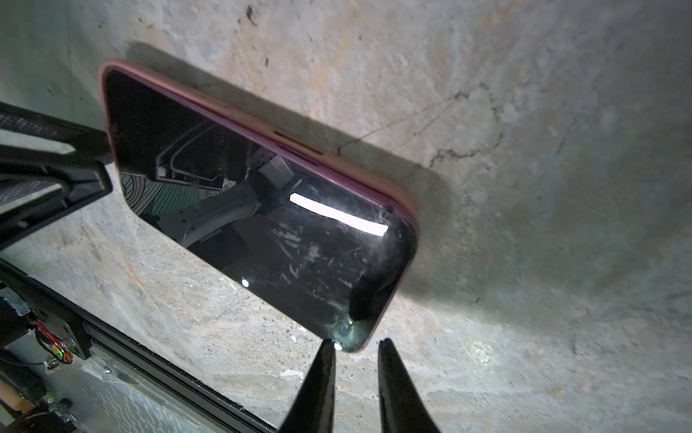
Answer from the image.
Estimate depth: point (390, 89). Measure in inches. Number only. 3.2
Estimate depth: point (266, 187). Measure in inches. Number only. 3.6
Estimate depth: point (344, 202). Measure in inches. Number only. 3.3
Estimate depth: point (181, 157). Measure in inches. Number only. 4.1
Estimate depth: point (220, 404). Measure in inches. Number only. 8.9
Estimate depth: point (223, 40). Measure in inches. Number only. 3.7
